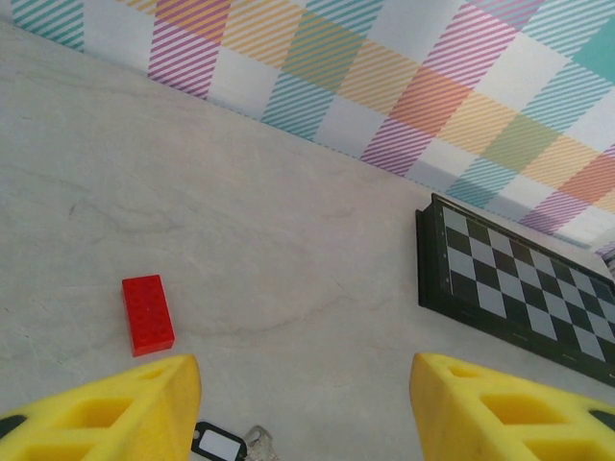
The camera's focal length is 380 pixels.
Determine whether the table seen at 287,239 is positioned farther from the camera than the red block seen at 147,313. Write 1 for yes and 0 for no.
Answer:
1
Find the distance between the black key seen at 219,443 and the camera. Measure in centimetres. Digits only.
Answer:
29.1
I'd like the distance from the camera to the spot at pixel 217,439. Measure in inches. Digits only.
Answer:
11.5
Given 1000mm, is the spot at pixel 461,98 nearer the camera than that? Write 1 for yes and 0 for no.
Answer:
1
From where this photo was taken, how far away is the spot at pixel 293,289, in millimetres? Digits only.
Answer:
410
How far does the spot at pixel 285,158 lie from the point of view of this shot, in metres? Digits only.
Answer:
0.542
